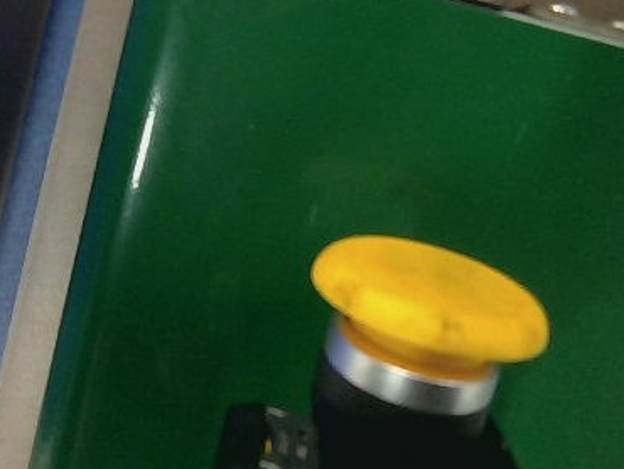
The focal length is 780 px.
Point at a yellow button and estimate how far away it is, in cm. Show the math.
Location: (435, 312)
Opposite edges: (312, 270), (543, 347)
Size in pixels = √((543 - 312)² + (347 - 270)²) = 243 px
Physical size ≈ 4.4 cm
Distance = focal length × physical size / size in pixels = 780 × 4.4 / 243 = 14.1 cm
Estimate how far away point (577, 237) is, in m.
0.180
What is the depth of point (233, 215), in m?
0.178
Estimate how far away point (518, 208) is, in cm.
17.9
